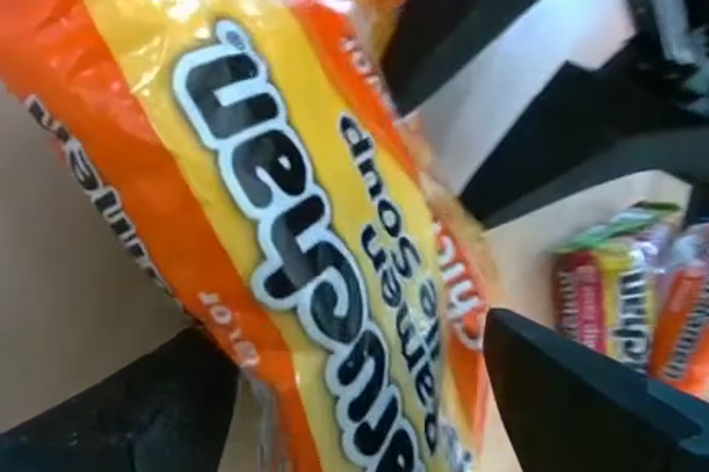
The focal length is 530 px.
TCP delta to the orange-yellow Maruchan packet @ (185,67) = Left by 26 mm, up by 52 mm, back by 26 mm.
